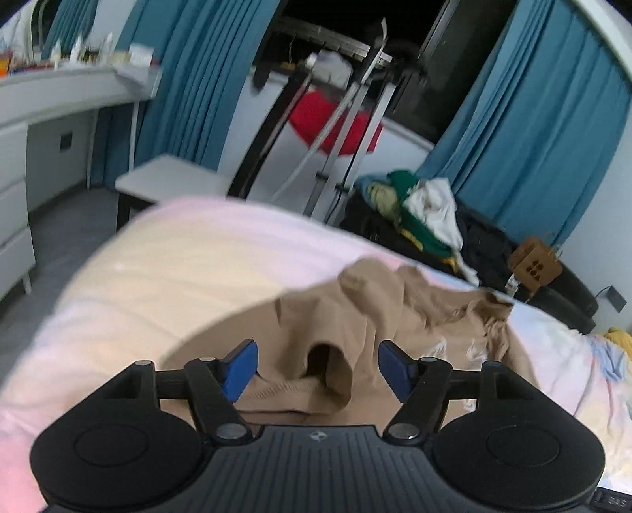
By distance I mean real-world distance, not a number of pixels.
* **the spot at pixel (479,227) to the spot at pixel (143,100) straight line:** 1.72 m
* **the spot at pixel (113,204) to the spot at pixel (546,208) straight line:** 2.75 m
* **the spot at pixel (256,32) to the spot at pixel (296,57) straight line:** 0.77 m
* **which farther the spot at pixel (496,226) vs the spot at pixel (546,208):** the spot at pixel (546,208)
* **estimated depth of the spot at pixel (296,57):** 1.67 m
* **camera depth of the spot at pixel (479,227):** 1.19 m
